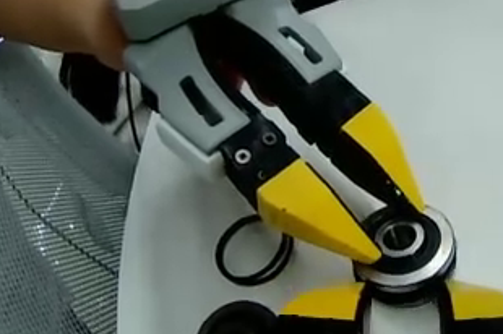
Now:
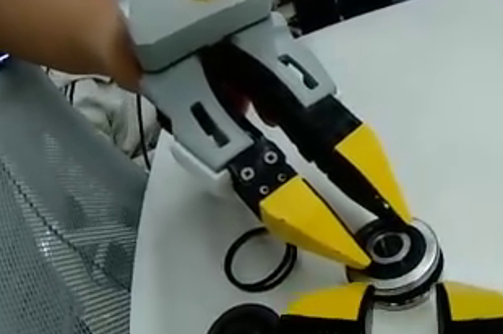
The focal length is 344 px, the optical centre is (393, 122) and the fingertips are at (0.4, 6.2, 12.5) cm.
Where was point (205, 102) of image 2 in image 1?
[196, 77]
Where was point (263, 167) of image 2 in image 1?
[261, 149]
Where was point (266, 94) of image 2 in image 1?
[266, 69]
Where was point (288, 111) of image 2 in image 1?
[290, 86]
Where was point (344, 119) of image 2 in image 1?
[351, 96]
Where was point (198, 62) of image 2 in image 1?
[190, 33]
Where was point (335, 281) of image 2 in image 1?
[339, 276]
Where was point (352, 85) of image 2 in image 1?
[356, 63]
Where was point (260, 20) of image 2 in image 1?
out of view
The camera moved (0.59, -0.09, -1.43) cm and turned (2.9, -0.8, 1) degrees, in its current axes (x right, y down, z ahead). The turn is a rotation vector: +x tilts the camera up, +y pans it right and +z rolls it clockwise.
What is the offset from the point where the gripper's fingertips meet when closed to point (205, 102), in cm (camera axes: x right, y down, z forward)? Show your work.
In image 1: (196, 77)
Lens distortion: too large to triangulate
Estimated depth ~ 13.3 cm
Right of the camera ~ -8.1 cm
Down from the camera ~ -0.8 cm
From the fingertips = (right, down, depth) - fingertips = (-8.1, -0.8, 13.3) - (0.4, 6.2, 12.5) = (-8.5, -7.0, 0.8) cm
Between the fingers? no
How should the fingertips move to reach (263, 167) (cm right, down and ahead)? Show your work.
In image 1: (261, 149)
Lens distortion: small
Corrected for the turn = (261, 149) rotated by (-2.9, 0.8, -1) degrees = (266, 169)
Parallax in x = 266 - 263 = 3 px, too small to triangulate
Estimated depth ~ 13.1 cm
Right of the camera ~ -5.2 cm
Down from the camera ~ 1.8 cm
From the fingertips = (right, down, depth) - fingertips = (-5.2, 1.8, 13.1) - (0.4, 6.2, 12.5) = (-5.6, -4.4, 0.6) cm
Between the fingers? no
